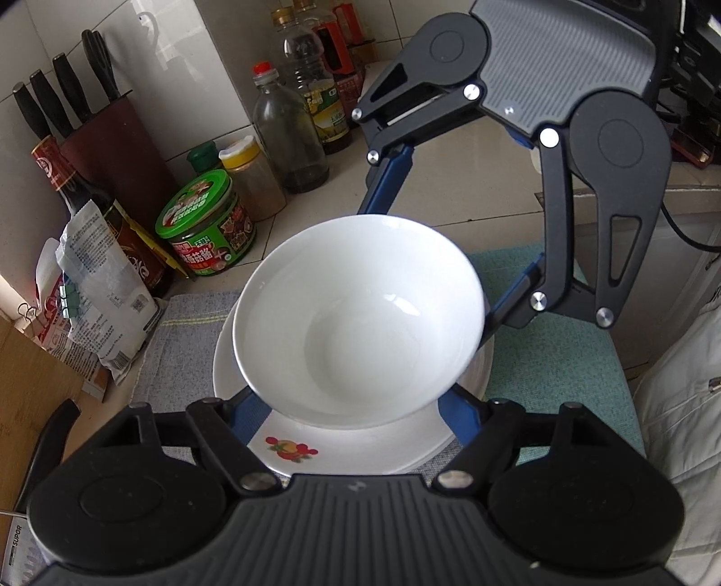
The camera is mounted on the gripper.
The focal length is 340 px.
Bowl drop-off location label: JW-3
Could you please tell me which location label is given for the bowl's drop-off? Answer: The bowl's drop-off location is labelled JW-3.
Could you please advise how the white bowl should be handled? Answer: Gently, keeping it level
What's the distance to the grey cloth seen at (180, 343) from the camera position? (in mm) A rough figure will do. Leave out the unit. Answer: 299
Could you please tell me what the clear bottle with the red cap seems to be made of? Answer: Clear glass or plastic
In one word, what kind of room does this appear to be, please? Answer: Kitchen
